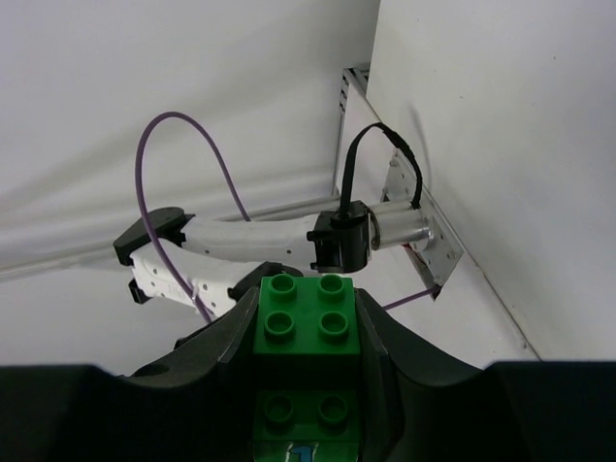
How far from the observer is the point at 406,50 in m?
0.508

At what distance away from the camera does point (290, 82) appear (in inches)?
28.54

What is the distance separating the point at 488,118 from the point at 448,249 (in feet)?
0.587

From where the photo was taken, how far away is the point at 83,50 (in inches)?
23.18

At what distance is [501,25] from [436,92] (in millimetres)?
124

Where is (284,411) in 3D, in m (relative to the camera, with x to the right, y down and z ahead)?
(-0.007, 0.052, 0.109)

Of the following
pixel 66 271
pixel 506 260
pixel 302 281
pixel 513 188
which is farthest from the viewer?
pixel 66 271

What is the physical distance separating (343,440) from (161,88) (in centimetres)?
69.4

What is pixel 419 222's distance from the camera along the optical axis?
1.731 ft

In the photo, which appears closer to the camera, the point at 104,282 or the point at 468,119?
the point at 468,119

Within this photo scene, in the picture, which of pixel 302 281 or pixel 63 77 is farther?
pixel 63 77

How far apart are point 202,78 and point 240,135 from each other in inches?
5.71

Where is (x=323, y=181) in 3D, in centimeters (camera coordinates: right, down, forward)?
(3.9, -12.3, 96.9)

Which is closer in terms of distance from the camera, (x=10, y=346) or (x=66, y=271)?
(x=66, y=271)

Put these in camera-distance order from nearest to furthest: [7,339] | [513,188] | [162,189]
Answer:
1. [513,188]
2. [162,189]
3. [7,339]

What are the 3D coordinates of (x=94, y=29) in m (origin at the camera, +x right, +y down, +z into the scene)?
(-0.316, -0.298, 0.570)

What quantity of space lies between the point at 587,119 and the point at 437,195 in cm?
23.6

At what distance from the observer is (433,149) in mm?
500

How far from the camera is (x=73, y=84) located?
0.623 m

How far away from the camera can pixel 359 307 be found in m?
0.115

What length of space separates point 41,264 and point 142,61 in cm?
52.3

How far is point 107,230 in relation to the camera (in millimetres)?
901

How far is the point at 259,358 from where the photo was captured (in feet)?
0.356
